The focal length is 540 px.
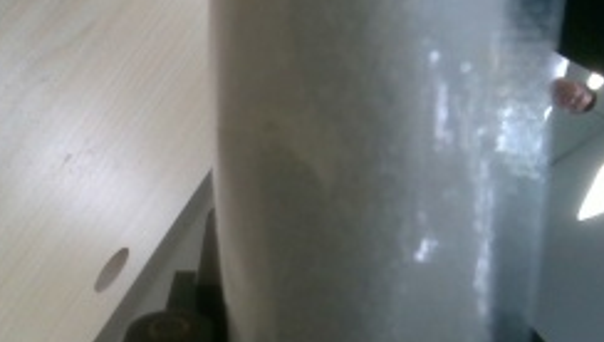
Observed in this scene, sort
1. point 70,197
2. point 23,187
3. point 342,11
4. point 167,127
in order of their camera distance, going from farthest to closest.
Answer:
point 167,127
point 70,197
point 23,187
point 342,11

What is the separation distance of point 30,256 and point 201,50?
22.1cm

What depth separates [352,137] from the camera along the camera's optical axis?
58mm

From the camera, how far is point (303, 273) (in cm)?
6.1

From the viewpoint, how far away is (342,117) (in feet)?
0.19

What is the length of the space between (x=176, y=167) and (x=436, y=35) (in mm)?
515

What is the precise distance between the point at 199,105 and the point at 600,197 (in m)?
2.83

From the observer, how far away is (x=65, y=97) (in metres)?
0.30

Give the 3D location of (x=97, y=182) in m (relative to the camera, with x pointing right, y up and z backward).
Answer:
(-0.154, -0.008, -0.392)

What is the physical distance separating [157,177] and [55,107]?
0.717ft

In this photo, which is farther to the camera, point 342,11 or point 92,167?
point 92,167

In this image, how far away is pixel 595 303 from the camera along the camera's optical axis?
2691 millimetres

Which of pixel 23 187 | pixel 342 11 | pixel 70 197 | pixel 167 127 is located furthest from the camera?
pixel 167 127

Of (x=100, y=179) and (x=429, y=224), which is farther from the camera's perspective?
(x=100, y=179)

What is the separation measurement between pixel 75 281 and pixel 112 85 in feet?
0.62

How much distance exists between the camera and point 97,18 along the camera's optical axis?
0.973 ft

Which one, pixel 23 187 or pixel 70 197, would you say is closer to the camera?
pixel 23 187

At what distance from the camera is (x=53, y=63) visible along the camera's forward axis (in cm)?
27.6

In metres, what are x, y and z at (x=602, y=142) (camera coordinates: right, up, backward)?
(1.536, 0.139, -2.938)

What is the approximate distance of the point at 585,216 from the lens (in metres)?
2.86

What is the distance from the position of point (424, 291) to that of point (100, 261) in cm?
46.6

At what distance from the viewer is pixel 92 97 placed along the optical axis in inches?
13.04

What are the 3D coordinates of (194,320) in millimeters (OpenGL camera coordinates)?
(-16, -22, -77)
